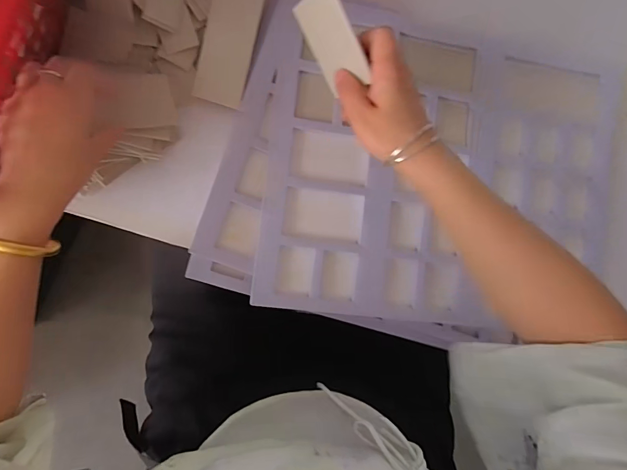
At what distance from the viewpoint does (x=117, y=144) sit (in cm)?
36.8

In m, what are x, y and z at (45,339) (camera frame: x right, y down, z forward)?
(-0.801, 0.311, 1.063)

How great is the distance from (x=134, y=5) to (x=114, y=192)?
0.189 m

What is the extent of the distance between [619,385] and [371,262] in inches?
9.01

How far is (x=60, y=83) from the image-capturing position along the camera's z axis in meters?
0.294

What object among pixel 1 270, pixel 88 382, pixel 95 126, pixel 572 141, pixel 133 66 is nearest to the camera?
pixel 1 270

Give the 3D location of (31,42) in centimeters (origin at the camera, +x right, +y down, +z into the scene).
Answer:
(-25.2, -17.1, 32.2)

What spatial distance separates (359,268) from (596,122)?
344mm

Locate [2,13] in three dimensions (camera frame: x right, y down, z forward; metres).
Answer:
(-0.212, -0.151, 0.245)

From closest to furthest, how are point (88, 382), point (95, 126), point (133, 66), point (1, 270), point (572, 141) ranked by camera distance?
point (1, 270) → point (95, 126) → point (133, 66) → point (572, 141) → point (88, 382)

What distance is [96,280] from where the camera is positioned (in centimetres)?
114.0

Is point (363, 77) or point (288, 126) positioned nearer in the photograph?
point (363, 77)

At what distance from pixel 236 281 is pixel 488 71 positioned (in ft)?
1.261

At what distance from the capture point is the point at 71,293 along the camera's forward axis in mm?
1102

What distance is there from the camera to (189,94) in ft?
1.399

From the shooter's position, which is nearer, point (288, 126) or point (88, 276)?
point (288, 126)

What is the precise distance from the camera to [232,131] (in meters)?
0.432

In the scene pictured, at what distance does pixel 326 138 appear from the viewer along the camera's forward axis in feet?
1.439

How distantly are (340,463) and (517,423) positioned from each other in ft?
0.528

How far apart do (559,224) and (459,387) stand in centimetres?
26.0

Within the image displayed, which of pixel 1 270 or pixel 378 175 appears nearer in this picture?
pixel 1 270

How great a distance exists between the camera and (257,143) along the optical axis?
43.0 cm

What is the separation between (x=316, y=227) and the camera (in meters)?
0.436
